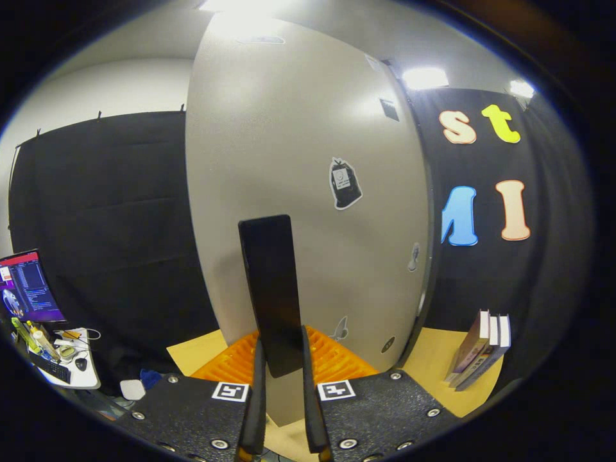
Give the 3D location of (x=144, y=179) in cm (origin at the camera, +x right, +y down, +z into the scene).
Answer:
(-92.5, -35.9, 90.8)

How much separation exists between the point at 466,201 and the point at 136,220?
5.515 ft

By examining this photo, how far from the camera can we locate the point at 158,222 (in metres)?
0.962

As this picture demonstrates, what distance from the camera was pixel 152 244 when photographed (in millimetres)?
937

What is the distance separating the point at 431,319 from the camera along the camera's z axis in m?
0.855

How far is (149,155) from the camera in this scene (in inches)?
35.93

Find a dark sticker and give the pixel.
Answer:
[345,184]

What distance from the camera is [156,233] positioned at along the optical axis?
3.128 ft

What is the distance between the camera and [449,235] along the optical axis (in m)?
0.822

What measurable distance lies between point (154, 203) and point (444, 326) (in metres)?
1.742

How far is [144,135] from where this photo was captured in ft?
2.861

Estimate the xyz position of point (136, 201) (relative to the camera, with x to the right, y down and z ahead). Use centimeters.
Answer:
(-95.5, -20.9, 88.4)

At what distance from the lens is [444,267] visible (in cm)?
84.0

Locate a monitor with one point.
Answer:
(24, 286)

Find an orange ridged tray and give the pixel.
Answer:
(342, 359)
